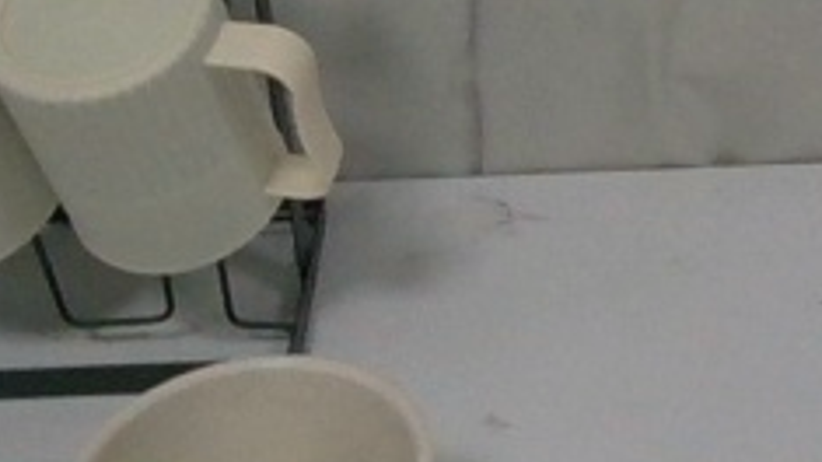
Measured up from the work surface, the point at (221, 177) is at 9.9 centimeters.
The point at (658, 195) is 0.0 centimeters above the work surface.
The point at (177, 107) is 13.6 centimeters above the work surface.
